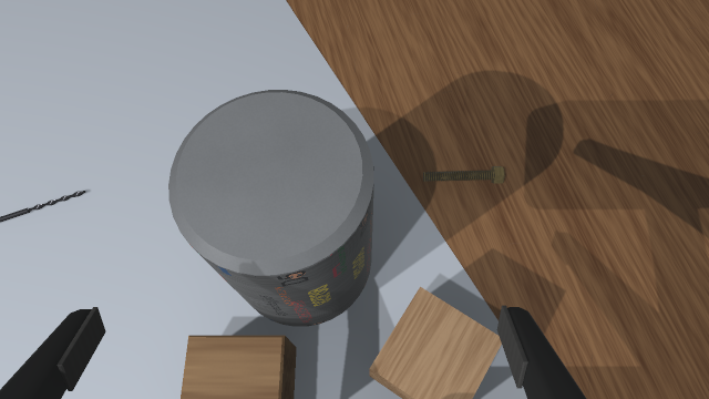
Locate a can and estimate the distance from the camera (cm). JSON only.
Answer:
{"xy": [279, 203], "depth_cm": 17.6}

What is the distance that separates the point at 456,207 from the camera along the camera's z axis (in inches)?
11.54

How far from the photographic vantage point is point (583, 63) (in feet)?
1.084

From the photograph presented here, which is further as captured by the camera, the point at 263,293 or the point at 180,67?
the point at 180,67

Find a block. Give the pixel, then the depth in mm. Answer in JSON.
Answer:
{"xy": [434, 353], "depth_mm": 221}

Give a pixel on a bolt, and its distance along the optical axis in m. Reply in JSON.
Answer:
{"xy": [463, 175], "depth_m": 0.293}

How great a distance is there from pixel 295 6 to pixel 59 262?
22.0 centimetres

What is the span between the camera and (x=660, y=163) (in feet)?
0.989

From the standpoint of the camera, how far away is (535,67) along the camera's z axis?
33.0cm

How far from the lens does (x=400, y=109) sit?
1.050ft

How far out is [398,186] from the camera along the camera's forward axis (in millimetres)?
299

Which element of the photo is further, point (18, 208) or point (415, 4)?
point (415, 4)

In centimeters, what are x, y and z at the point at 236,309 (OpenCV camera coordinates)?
(-6.3, 5.8, 27.2)

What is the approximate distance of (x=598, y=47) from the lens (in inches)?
13.21

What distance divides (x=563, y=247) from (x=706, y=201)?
8.9 centimetres

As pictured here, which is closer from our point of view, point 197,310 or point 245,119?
point 245,119

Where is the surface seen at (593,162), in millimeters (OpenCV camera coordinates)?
(141, -22, 303)

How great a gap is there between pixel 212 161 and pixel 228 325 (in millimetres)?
118

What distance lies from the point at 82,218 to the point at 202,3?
16.7 centimetres

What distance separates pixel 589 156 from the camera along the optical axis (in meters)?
0.304
